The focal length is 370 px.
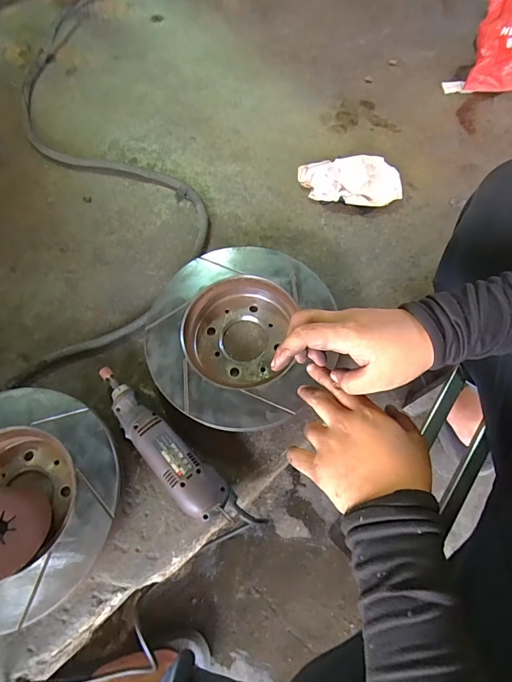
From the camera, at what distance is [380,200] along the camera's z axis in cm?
59.1

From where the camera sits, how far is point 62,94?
28.62 inches

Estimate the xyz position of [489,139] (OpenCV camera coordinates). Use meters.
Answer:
(0.399, -0.344, 0.626)

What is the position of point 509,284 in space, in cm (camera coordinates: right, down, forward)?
(20.4, -4.6, 29.5)

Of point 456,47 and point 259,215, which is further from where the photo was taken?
point 456,47

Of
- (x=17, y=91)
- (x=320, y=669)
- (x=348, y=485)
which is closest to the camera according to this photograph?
(x=348, y=485)

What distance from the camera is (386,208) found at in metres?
0.594

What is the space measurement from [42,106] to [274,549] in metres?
0.933

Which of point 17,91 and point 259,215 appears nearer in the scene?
point 259,215

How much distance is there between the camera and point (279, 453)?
0.475 meters

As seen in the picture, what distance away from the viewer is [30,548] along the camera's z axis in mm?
400

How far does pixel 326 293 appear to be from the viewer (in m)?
0.501

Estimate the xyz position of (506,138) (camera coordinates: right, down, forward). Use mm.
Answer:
(425, -343, 623)

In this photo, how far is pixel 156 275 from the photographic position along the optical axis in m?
0.572

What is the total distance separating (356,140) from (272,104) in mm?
172

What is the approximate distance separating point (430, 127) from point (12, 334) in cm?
77.0

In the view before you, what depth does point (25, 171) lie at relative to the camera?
0.658m

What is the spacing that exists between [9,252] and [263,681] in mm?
791

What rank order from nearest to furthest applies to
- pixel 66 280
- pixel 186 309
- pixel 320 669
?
pixel 320 669 < pixel 186 309 < pixel 66 280

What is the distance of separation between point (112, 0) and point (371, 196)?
0.789m

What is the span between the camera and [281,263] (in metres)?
0.520

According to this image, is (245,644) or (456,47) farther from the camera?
(456,47)

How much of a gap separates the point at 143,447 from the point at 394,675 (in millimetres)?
320
